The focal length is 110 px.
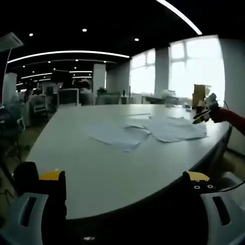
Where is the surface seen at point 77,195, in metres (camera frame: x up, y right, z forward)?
(-0.126, -0.077, 0.142)

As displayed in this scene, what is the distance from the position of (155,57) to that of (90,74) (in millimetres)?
4013

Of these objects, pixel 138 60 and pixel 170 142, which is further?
pixel 138 60

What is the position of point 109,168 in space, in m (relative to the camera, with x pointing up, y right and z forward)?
(-0.103, -0.029, 0.227)

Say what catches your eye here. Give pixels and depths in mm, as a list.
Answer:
- table (102, 173): 207 mm

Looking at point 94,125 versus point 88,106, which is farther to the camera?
point 88,106

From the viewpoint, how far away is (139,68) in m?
4.075

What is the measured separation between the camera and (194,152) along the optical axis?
11.16 inches

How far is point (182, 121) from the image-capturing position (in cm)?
64.4

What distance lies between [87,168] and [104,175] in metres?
0.047

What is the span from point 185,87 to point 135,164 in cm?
292.8

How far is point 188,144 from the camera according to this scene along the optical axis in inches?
13.27

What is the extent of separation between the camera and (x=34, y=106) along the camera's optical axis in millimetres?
2504

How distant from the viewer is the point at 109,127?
493 millimetres

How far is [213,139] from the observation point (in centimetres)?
37.3

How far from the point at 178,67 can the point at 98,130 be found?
3106 millimetres

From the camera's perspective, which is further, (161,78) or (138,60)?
(138,60)

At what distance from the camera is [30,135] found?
79.37 inches
